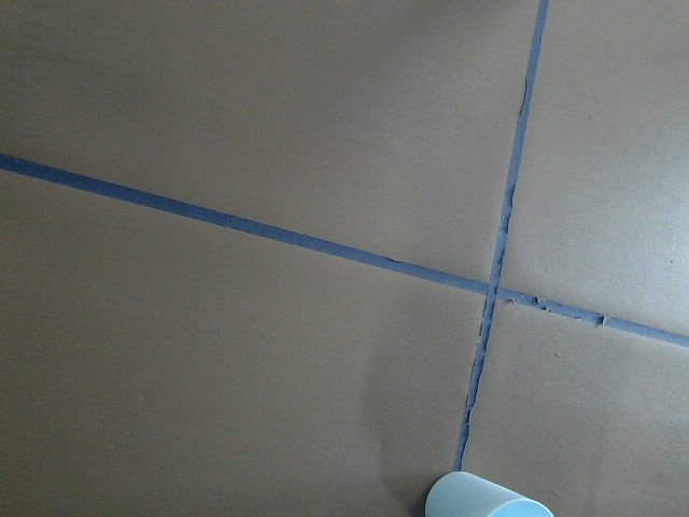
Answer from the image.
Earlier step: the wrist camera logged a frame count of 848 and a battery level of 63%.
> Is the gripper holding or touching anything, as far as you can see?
Nothing that can be seen
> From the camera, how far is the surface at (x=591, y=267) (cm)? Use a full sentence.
The image puts the surface at (x=591, y=267) at a depth of 46.7 cm.
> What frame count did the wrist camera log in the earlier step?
848 frames
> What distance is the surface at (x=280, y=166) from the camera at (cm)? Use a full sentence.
In camera coordinates, the surface at (x=280, y=166) has a depth of 37.8 cm.
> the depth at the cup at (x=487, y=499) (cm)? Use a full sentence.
The image puts the cup at (x=487, y=499) at a depth of 36.0 cm.
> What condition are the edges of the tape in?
The edges are torn and ragged in places, especially near where the strips cross.
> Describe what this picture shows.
A dull grey-brown surface is crossed by two strips of blue tape, with a pale blue, cup-like object partly in view at the bottom edge.
